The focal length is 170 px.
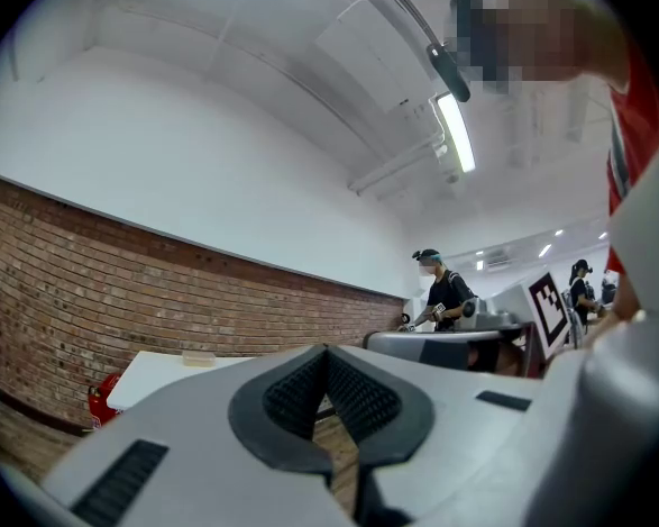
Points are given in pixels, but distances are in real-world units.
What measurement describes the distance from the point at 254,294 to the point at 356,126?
7.594 feet

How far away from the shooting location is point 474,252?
8.745 ft

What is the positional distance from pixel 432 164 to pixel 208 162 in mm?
2968

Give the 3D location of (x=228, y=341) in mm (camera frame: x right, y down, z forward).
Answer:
(-712, 553, 1034)

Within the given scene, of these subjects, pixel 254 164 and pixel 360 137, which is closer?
pixel 254 164

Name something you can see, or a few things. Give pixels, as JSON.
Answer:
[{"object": "white table", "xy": [161, 369]}, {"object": "person", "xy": [441, 299]}]

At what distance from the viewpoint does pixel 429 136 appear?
151.7 centimetres

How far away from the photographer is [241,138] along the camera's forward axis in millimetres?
1230

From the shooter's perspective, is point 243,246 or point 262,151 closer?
point 243,246

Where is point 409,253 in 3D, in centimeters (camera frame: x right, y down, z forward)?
(172.8, -21.7, 349.6)

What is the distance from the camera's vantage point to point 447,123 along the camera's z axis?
132.7 centimetres

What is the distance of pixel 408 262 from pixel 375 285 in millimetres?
1578

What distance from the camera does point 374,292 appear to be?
8.161 feet

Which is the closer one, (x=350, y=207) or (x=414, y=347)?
(x=414, y=347)

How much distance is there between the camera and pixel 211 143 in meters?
1.023

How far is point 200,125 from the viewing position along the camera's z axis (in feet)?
3.125

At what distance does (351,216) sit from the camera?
2.220 metres

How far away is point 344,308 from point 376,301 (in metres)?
0.766
